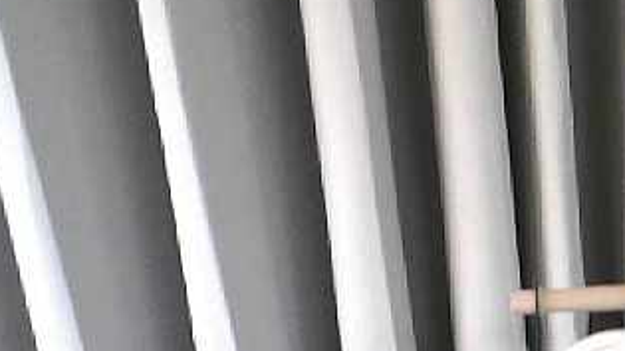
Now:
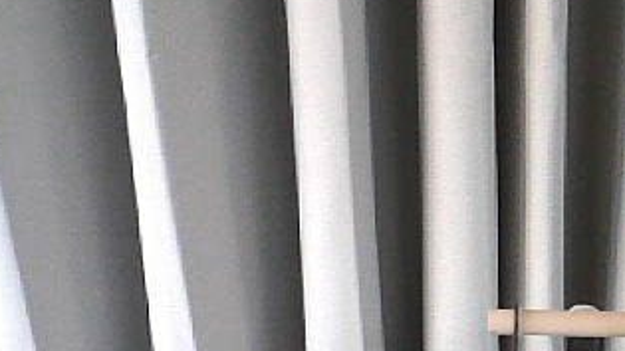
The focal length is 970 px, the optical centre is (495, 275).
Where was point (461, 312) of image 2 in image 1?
[487, 309]
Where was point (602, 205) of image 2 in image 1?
[614, 194]
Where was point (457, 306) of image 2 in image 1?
[483, 303]
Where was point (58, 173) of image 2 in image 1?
[103, 201]
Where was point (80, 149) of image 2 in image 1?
[122, 178]
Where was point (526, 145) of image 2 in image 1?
[538, 140]
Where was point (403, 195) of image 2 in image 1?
[426, 200]
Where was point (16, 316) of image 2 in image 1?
[71, 338]
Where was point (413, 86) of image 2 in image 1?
[429, 96]
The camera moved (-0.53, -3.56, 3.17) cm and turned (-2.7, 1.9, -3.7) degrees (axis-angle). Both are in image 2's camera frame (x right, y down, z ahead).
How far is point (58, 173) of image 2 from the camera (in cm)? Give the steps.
Same point in image 1: (103, 201)
Lens distortion: small
Corrected for the turn = (103, 201) rotated by (2.7, -1.9, 3.7) degrees = (70, 127)
Shift in y = 127 - 173 = -46 px
Pixels from centre = 127 - 275 = -148 px
Depth = (focal length * move down - pixels from centre * move ahead) / shift = (970 * (-3.56) - (-148) * 3.17) / (-46) = (-3453.2 - (-469.16)) / (-46) = -2984.04 / (-46) = 64.9 cm
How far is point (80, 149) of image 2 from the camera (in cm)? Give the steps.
Same point in image 1: (122, 178)
Lens distortion: small
Corrected for the turn = (122, 178) rotated by (2.7, -1.9, 3.7) degrees = (91, 105)
Shift in y = 105 - 149 = -44 px
Pixels from centre = 105 - 275 = -170 px
Depth = (focal length * move down - pixels from centre * move ahead) / shift = (970 * (-3.56) - (-170) * 3.17) / (-44) = (-3453.2 - (-538.9)) / (-44) = -2914.3 / (-44) = 66.2 cm
